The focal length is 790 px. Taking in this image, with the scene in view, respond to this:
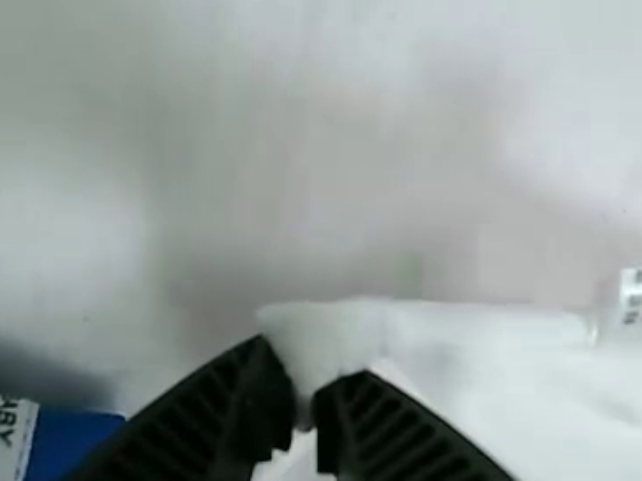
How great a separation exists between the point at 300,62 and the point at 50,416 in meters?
0.084

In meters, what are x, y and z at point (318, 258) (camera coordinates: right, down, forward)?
(-0.001, 0.004, 0.159)

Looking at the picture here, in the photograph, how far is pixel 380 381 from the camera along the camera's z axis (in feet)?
0.415

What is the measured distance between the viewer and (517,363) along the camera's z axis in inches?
6.06

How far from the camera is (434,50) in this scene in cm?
14.6

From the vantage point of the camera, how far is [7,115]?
0.151 m

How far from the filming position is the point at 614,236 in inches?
6.18

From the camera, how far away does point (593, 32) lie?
0.475 feet

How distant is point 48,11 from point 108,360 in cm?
7.0

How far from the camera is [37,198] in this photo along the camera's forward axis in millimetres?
156

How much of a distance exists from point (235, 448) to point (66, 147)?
0.236 ft

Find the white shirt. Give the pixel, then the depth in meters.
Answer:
(619, 430), 0.162 meters

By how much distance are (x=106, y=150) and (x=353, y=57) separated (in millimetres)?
50

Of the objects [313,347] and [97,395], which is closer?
[313,347]

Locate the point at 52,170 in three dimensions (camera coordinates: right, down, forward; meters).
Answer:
(-0.051, -0.013, 0.154)

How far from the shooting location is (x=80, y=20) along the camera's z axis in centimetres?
14.5
